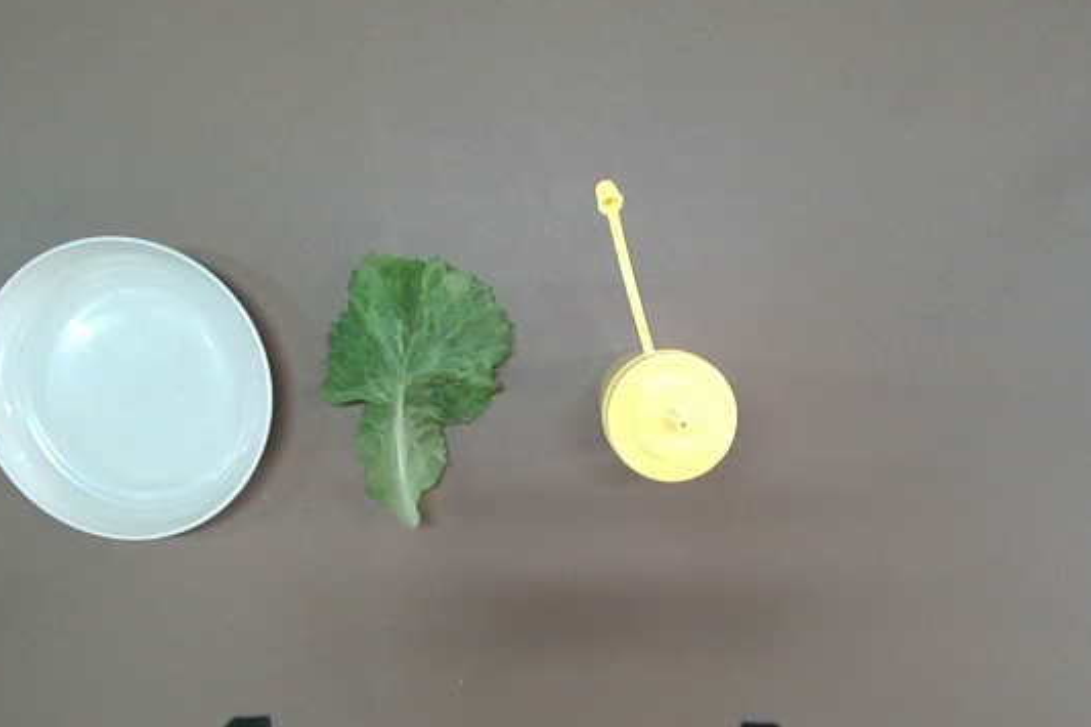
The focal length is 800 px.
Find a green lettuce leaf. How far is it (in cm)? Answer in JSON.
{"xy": [422, 332], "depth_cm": 51.5}
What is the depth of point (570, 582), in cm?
55.0
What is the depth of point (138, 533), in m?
0.529
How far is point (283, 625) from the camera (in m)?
0.557
